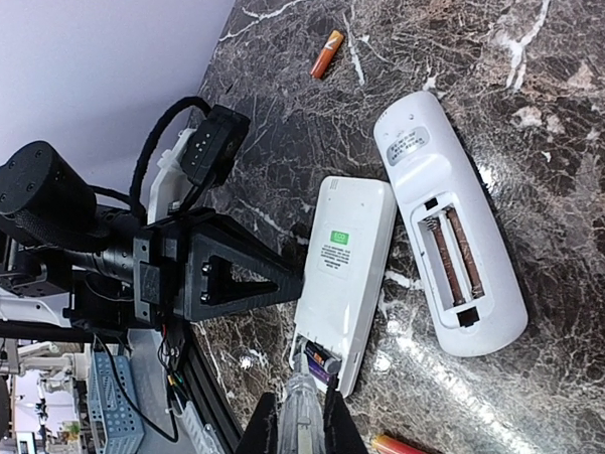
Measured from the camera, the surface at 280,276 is 22 centimeters away.
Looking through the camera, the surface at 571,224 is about 12 centimeters away.
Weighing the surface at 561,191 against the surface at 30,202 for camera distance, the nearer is the surface at 561,191.
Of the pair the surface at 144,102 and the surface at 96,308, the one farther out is the surface at 144,102.
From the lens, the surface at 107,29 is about 42 centimeters away.
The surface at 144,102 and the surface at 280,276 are 44 centimeters apart.
